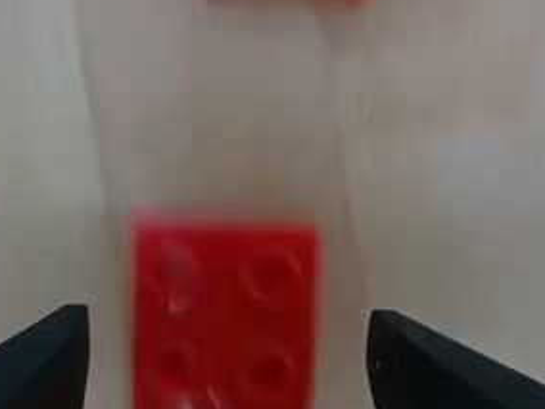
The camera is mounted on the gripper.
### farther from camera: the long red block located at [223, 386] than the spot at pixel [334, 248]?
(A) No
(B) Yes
(A)

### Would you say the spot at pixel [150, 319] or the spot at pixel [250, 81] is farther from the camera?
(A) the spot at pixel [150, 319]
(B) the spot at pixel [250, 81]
(B)

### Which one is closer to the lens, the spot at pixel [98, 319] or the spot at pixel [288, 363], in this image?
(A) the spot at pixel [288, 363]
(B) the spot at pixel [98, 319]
(A)

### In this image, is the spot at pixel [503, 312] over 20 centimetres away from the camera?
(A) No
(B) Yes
(A)

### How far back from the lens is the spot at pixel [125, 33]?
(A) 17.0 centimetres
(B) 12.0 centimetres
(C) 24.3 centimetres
(B)

